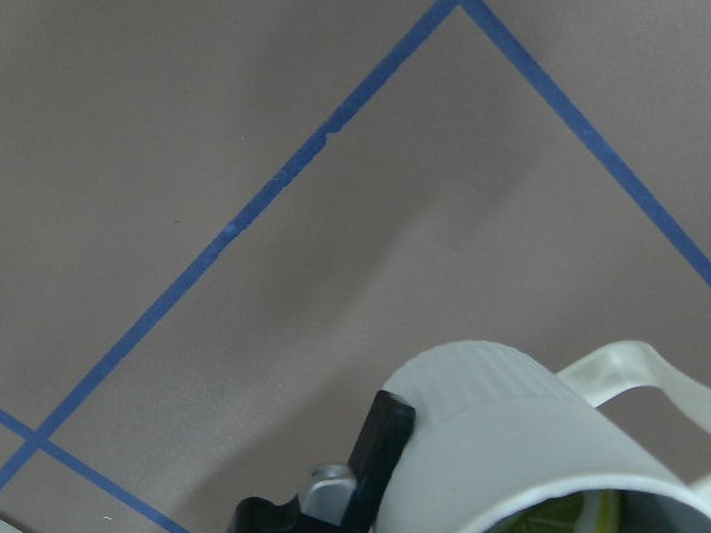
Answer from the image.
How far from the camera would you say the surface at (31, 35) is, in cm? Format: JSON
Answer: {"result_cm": 30.0}
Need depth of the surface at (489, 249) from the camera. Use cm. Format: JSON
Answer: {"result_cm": 35.5}
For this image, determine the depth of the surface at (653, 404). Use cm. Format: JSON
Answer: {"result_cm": 40.1}
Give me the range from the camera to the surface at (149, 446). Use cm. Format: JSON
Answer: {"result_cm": 39.5}
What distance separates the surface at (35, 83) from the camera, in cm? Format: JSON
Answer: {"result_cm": 30.8}
